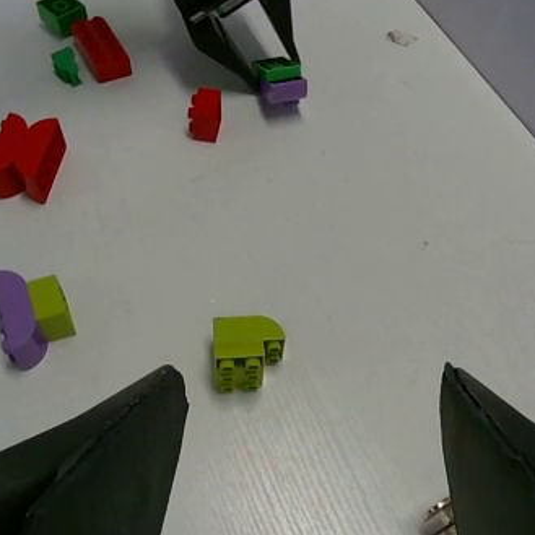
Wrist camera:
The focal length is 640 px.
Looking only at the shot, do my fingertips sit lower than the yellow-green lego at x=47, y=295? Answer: Yes.
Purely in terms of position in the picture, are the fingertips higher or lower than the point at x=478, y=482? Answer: Higher.
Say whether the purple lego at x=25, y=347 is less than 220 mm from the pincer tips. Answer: No.
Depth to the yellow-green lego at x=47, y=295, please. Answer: 421 mm.
